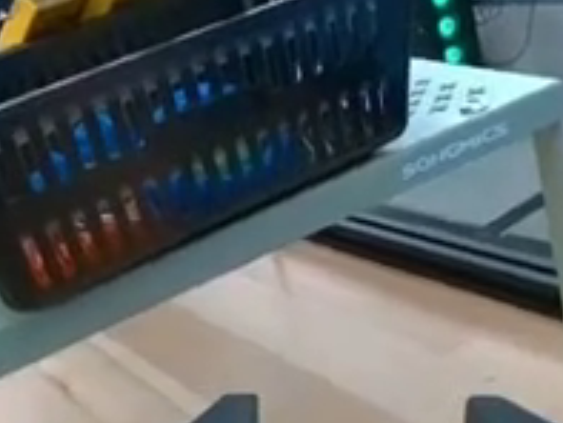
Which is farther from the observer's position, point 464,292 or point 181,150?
point 464,292

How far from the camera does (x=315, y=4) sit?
0.25 metres

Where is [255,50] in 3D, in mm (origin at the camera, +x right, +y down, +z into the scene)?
(-7, -41, 245)

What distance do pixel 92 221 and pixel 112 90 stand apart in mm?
33

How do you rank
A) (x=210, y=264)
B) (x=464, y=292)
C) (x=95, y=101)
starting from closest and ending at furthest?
1. (x=95, y=101)
2. (x=210, y=264)
3. (x=464, y=292)

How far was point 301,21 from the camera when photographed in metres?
0.25

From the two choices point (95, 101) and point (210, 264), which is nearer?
point (95, 101)

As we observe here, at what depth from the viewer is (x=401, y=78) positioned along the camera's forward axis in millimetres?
273

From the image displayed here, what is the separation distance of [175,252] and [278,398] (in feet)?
0.73

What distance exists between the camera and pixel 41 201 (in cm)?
22.6

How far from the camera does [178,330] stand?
560 millimetres

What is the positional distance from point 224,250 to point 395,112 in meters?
0.07

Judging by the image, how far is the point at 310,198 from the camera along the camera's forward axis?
0.881 feet

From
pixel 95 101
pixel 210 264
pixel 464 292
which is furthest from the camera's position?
pixel 464 292

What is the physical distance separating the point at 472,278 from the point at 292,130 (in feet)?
0.92

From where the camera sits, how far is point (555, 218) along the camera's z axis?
0.32 meters

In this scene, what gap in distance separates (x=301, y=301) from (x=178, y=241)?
30.1 cm

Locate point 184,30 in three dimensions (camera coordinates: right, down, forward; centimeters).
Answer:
(-3.6, -6.7, 35.1)

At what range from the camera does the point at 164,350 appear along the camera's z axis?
541 millimetres

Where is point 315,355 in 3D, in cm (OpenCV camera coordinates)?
(1.8, 7.7, 48.8)

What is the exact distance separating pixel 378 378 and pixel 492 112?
0.647ft

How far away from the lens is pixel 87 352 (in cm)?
56.3
